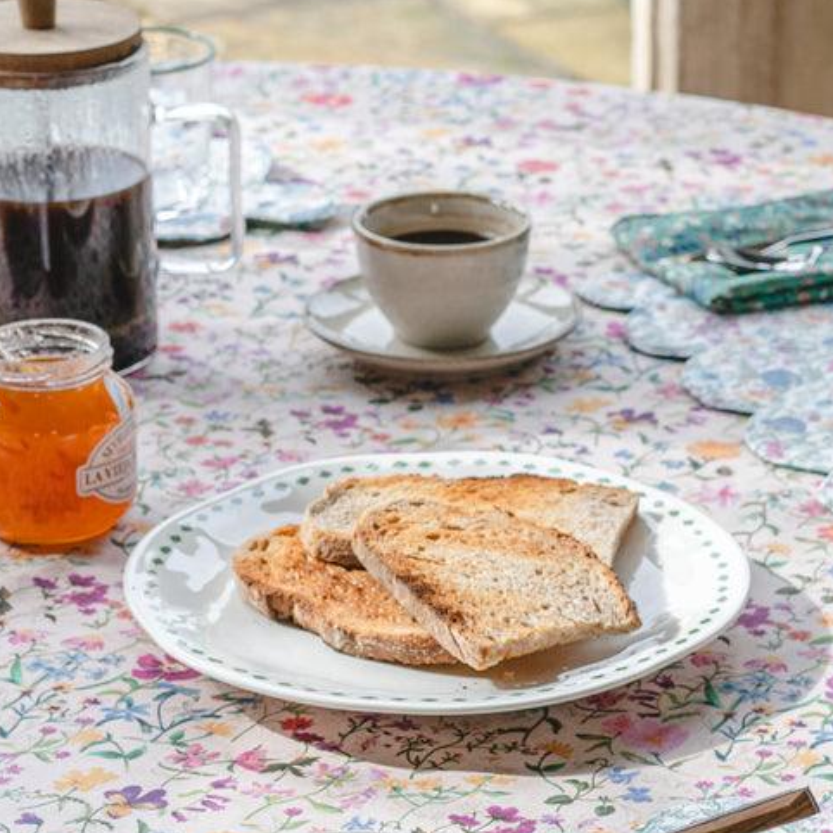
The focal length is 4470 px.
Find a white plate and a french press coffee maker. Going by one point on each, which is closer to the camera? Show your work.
White plate: at (327, 680), depth: about 187.4 cm
French press coffee maker: at (63, 166), depth: about 219.3 cm
Depths: 187.4 < 219.3
Answer: white plate
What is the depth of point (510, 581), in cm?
192.3
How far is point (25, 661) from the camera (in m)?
1.914
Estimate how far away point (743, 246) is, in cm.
239.9
